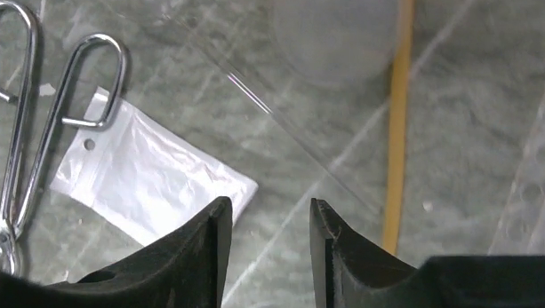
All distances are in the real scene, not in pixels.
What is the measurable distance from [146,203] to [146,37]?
0.269 feet

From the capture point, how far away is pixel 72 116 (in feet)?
0.661

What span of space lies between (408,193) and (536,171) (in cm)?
6.1

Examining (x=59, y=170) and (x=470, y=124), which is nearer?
(x=470, y=124)

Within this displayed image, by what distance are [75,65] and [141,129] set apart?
46 millimetres

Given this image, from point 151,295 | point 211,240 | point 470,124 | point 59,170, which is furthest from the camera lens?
point 59,170

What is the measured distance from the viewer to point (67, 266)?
0.214 m

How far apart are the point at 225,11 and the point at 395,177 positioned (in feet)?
0.376

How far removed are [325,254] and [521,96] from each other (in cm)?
14.3

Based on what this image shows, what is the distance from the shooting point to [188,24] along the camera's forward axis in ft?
0.619

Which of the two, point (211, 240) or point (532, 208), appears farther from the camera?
point (532, 208)

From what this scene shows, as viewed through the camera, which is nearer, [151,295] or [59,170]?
[151,295]

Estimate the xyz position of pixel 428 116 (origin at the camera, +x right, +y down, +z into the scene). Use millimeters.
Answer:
(75, -18, 182)

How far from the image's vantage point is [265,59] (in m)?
0.187

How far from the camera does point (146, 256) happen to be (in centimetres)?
9.1

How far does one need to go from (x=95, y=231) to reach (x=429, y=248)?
176 millimetres

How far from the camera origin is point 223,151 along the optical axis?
19.6 cm

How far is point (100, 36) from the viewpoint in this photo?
0.627 feet

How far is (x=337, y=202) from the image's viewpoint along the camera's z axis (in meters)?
0.193

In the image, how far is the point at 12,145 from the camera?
205 mm

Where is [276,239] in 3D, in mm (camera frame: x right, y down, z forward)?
(2, 44, 199)

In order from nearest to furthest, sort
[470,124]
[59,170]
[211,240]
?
[211,240] < [470,124] < [59,170]

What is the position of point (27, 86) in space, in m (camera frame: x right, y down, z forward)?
(-0.123, -0.034, 0.197)
